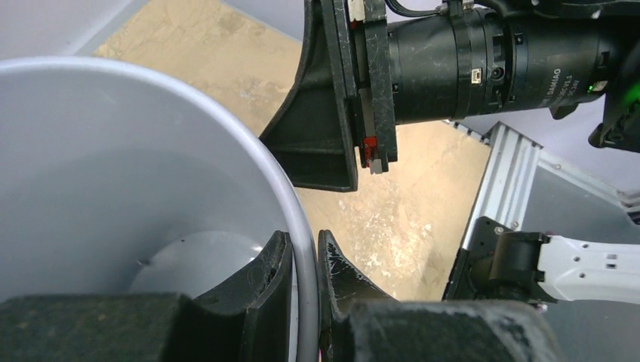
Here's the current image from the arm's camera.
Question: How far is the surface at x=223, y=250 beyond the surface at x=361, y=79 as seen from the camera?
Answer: 6.2 cm.

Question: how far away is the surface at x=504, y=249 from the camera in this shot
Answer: 42.0 cm.

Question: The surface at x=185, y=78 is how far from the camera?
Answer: 56.1 cm.

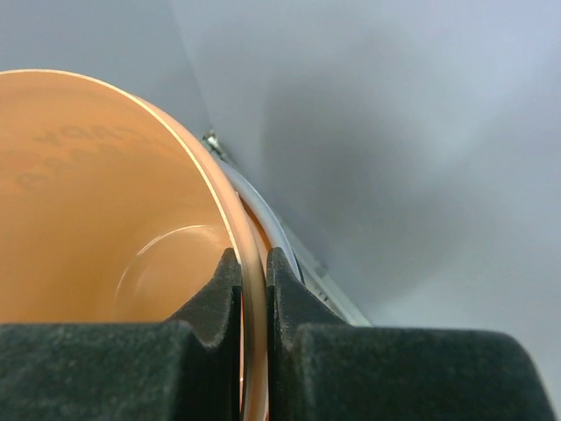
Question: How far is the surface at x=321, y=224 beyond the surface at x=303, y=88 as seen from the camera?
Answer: 18.2 cm.

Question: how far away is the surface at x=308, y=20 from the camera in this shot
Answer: 27.7 cm.

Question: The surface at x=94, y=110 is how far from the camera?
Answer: 18.7 cm.

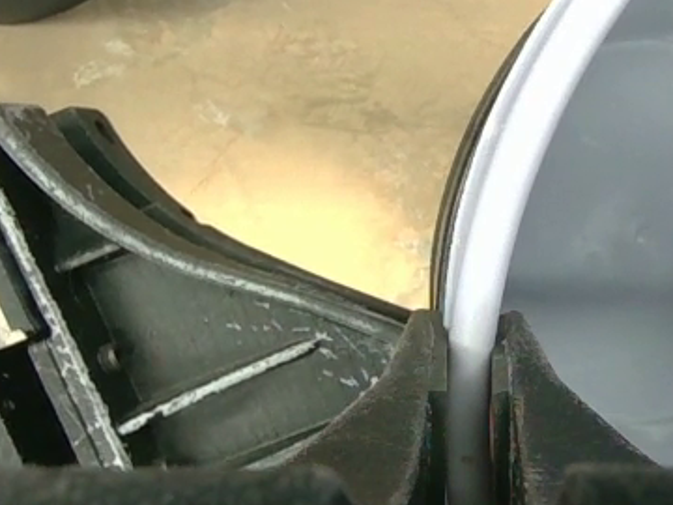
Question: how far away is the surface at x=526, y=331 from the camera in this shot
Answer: 12.5 cm.

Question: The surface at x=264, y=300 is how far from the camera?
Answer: 20.5 cm.

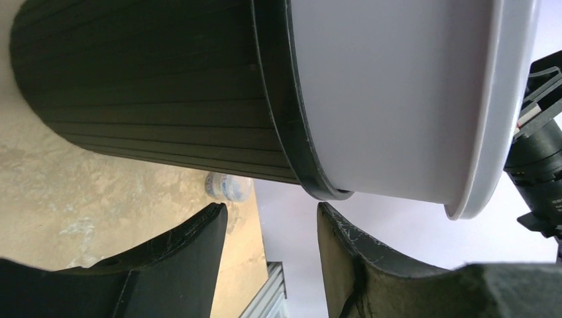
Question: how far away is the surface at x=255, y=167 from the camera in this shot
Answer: 17.4 cm.

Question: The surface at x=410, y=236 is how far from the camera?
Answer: 55.8 cm.

